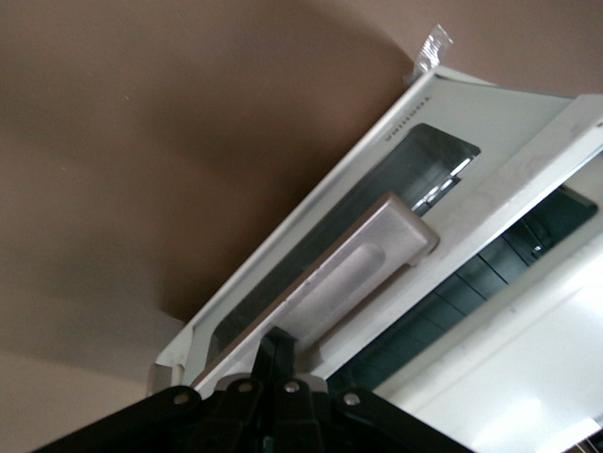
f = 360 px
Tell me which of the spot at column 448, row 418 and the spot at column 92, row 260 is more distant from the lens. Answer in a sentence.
It would be the spot at column 92, row 260.

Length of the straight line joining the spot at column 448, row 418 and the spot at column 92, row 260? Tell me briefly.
roughly 29.3 centimeters

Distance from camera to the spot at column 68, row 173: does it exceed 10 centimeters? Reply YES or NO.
YES

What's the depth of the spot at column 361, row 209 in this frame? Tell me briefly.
Close to 23.6 centimeters.

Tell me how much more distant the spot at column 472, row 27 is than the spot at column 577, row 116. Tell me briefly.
About 14.7 centimeters.

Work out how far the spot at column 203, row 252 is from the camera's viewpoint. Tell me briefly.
Somewhere near 33.7 centimeters.

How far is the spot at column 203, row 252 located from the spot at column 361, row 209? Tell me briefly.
approx 16.9 centimeters

